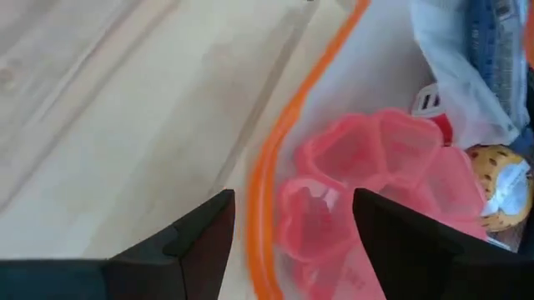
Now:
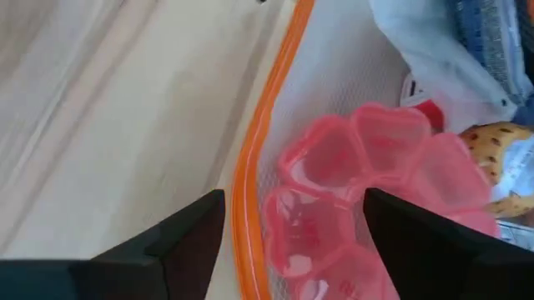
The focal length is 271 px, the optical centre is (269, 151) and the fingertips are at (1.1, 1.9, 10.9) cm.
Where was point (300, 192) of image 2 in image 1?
[319, 181]
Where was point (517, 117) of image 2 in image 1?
[514, 143]
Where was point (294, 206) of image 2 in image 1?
[312, 193]
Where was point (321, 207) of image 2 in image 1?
[337, 199]
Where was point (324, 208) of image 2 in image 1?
[340, 200]
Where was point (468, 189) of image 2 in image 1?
[466, 201]
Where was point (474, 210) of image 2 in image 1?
[468, 221]
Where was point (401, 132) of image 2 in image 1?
[416, 140]
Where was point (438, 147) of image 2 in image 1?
[445, 159]
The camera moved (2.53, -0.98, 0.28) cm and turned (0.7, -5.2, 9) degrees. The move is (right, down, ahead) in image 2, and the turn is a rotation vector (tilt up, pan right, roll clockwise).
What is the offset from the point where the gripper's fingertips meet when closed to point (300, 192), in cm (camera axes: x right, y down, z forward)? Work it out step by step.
Same point in image 1: (319, 181)
Lens distortion: small
Corrected for the turn = (319, 181) rotated by (-0.7, 5.2, -9) degrees = (349, 175)
Parallax in x = 349 - 300 = 49 px
Pixels from centre = 349 - 269 = 80 px
Depth = (focal length * move right - pixels from centre * move ahead) / parallax = (271 * 2.53 - 80 * 0.28) / 49 = (685.63 - 22.4) / 49 = 663.23 / 49 = 13.5 cm
Right of the camera = (x - centre x) * depth / focal length = (300 - 269) * 13.5 / 271 = 1.5 cm
Down from the camera = (y - centre y) * depth / focal length = (192 - 151) * 13.5 / 271 = 2.0 cm
From the fingertips = (right, down, depth) - fingertips = (1.5, 2.0, 13.5) - (1.1, 1.9, 10.9) = (0.4, 0.1, 2.6) cm
Would closing now pinch that exact spot? no
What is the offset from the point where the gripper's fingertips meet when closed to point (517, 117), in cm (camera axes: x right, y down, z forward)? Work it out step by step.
Same point in image 1: (514, 143)
Lens distortion: small
Corrected for the turn = (514, 143) rotated by (-0.7, 5.2, -9) degrees = (558, 102)
Parallax in x = 558 - 517 = 41 px
Pixels from centre = 558 - 269 = 289 px
Depth = (focal length * move right - pixels from centre * move ahead) / parallax = (271 * 2.53 - 289 * 0.28) / 41 = (685.63 - 80.92) / 41 = 604.71 / 41 = 14.7 cm
Right of the camera ~ 13.7 cm
Down from the camera ~ -1.9 cm
From the fingertips = (right, down, depth) - fingertips = (13.7, -1.9, 14.7) - (1.1, 1.9, 10.9) = (12.6, -3.8, 3.8) cm
Would closing now pinch that exact spot? no
